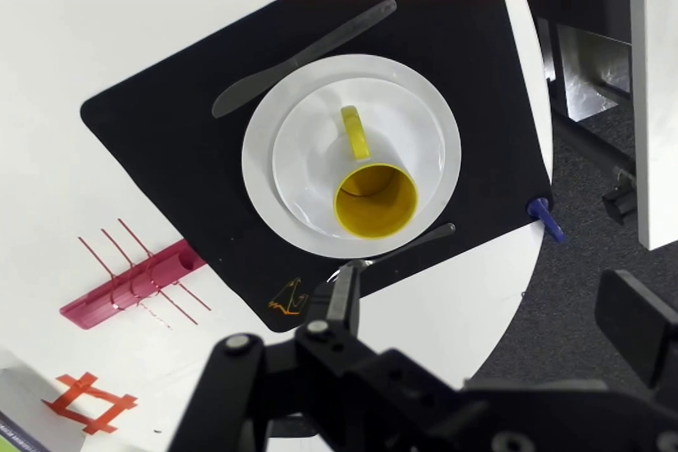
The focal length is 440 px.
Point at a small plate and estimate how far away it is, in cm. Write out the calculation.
Pixel: (310, 149)
Edge pixels: (276, 186), (438, 125)
Span in the image = √((438 - 276)² + (186 - 125)²) = 173 px
True span ≈ 18.9 cm
Depth = focal length × true span / span in the image = 440 × 18.9 / 173 = 48.1 cm
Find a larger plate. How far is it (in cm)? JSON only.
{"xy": [333, 69], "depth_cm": 42.8}
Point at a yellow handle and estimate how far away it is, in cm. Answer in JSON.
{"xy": [350, 116], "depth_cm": 43.4}
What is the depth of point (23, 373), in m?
0.60
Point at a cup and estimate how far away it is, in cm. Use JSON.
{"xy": [375, 194], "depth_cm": 50.9}
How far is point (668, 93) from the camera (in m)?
0.51
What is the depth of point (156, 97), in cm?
43.7
